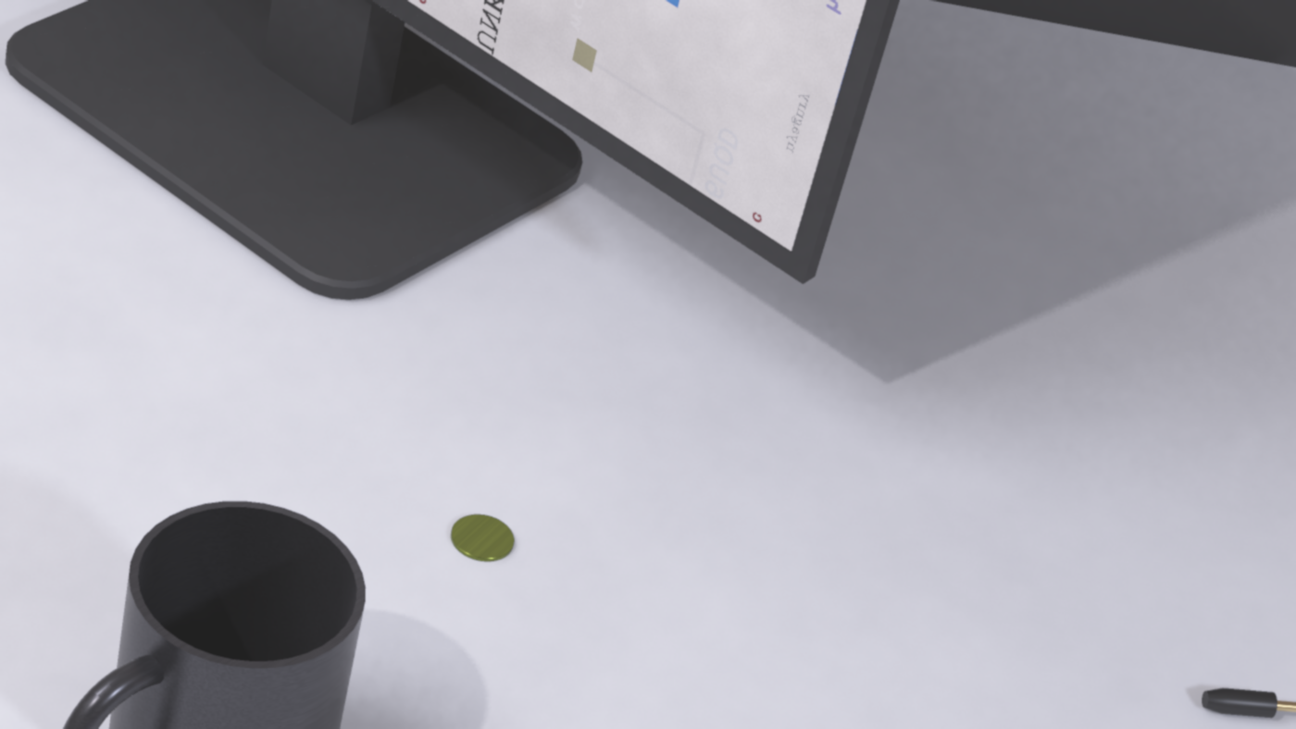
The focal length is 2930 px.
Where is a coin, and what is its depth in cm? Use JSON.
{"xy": [482, 537], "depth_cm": 111.1}
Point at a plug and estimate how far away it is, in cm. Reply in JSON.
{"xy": [1245, 702], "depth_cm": 111.7}
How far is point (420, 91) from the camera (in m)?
1.314
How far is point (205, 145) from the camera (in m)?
1.250
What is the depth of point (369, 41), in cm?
125.8
